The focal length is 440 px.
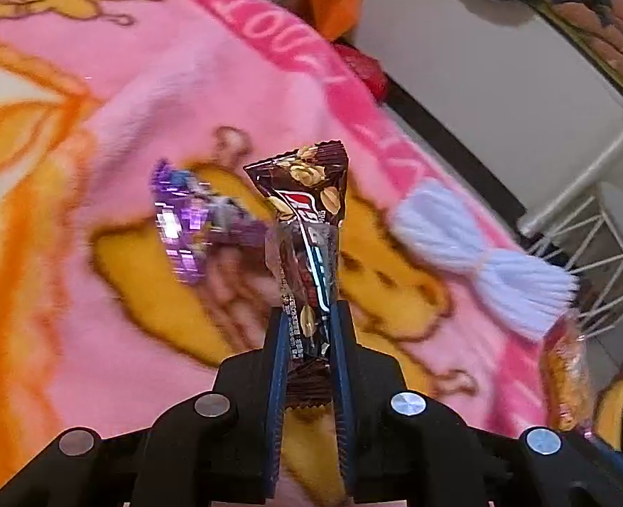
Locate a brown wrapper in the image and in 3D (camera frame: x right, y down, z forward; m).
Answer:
[304,220], at (-0.002, -0.009, 0.124)

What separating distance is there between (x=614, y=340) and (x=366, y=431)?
67.27 inches

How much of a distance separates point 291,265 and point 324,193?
2.5 centimetres

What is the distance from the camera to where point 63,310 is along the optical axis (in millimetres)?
149

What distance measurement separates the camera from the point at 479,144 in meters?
1.453

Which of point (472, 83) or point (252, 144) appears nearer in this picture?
point (252, 144)

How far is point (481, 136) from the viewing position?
143.4 cm

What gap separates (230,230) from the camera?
19.6 cm

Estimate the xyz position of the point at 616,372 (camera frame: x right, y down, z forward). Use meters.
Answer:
(1.147, 0.471, 1.315)

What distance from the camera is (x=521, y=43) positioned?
1.200m

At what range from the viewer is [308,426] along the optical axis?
0.187 metres

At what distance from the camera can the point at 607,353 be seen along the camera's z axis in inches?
53.24

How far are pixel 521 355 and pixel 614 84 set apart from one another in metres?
1.265

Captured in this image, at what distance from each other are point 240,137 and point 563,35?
4.394ft

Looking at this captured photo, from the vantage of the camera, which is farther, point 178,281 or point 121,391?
point 178,281

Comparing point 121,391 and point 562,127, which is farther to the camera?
point 562,127

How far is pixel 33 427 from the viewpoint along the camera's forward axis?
121 millimetres

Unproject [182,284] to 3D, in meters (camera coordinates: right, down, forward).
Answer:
(-0.058, 0.014, 0.192)
